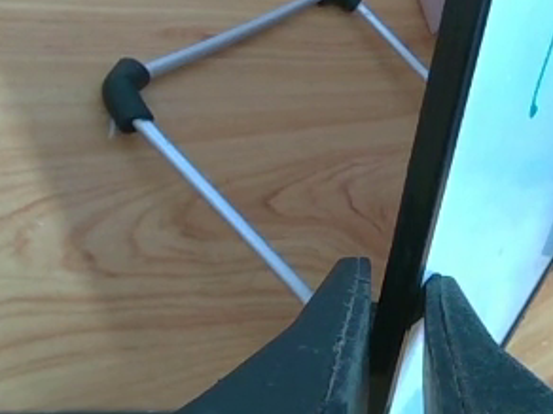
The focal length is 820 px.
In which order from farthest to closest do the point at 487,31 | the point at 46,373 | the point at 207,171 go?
the point at 207,171
the point at 46,373
the point at 487,31

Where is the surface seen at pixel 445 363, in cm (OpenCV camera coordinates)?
(2.0, 1.9, 9.5)

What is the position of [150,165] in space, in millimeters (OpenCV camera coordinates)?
(-37, -13, 254)

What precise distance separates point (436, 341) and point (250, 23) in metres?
0.229

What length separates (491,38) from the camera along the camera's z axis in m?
0.115

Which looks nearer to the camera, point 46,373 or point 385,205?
point 46,373

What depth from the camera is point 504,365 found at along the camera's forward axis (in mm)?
94

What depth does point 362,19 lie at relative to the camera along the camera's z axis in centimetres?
37.1

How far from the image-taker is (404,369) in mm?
140

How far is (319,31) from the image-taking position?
1.128 ft

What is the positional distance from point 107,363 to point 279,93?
0.430 feet

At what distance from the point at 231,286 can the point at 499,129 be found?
0.127 metres

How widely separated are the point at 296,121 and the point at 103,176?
8.9 cm

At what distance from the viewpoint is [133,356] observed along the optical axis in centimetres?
22.0

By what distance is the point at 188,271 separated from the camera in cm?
24.4

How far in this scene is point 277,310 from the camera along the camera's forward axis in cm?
25.7

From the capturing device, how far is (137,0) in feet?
0.933

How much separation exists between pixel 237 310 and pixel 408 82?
0.167 metres

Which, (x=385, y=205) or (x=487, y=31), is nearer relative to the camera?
(x=487, y=31)

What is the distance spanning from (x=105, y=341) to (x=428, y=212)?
11.9cm

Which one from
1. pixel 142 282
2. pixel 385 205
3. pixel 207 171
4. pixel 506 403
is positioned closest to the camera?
pixel 506 403

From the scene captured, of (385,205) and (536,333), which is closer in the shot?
(385,205)

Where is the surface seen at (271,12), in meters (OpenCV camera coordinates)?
(-0.001, -0.077, 0.325)
